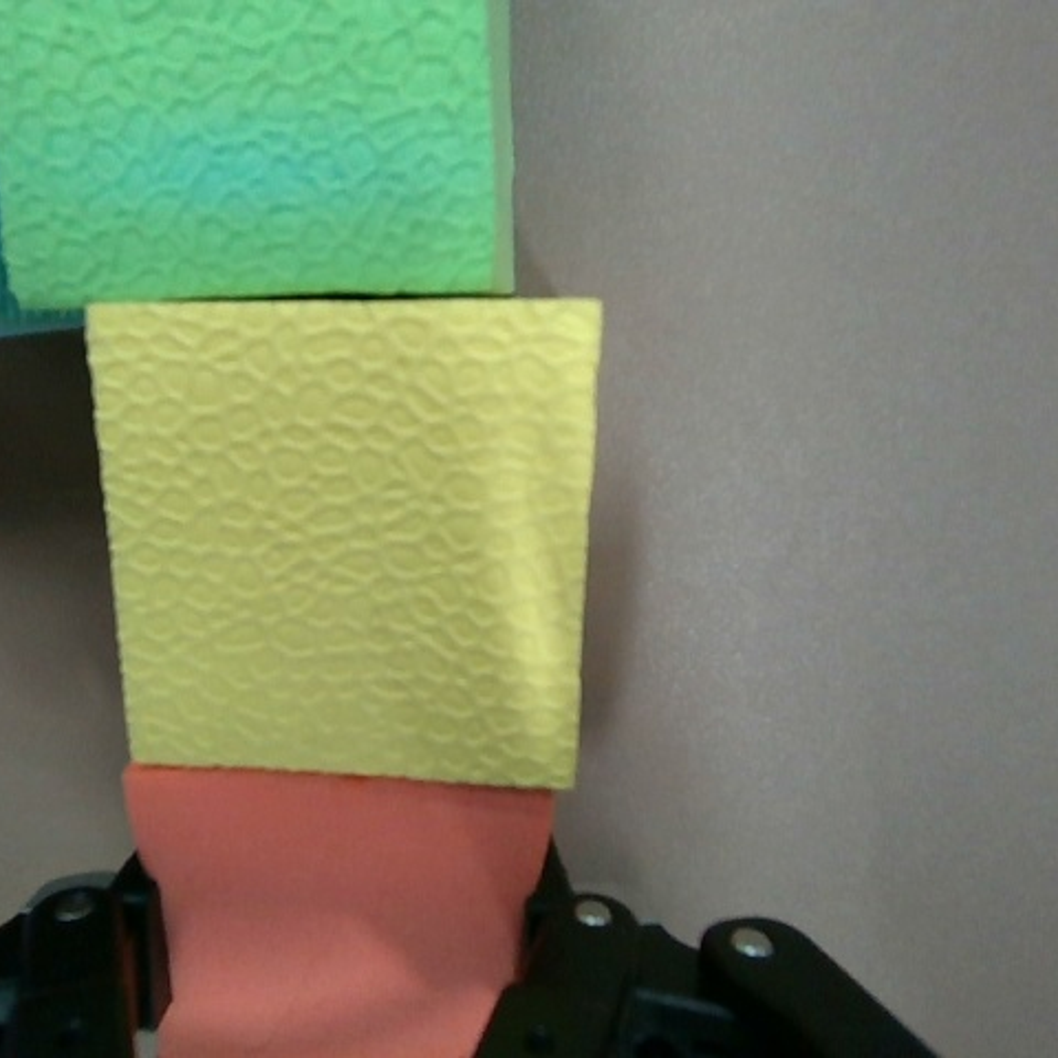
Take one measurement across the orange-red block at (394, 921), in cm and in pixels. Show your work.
Real span ≈ 5.1 cm
Edge pixels: (164, 912), (521, 927)
Span in the image = sqrt((521 - 164)^2 + (927 - 912)^2) = 357 px
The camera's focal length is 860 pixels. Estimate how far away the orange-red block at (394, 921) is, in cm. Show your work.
Depth = focal length * real span / span in the image = 860 * 5.1 / 357 = 12.3 cm
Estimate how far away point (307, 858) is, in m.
0.117
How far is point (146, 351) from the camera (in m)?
0.100
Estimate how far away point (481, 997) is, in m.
0.122
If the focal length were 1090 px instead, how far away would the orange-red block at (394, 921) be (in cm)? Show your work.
Depth = focal length * real span / span in the image = 1090 * 5.1 / 357 = 15.6 cm
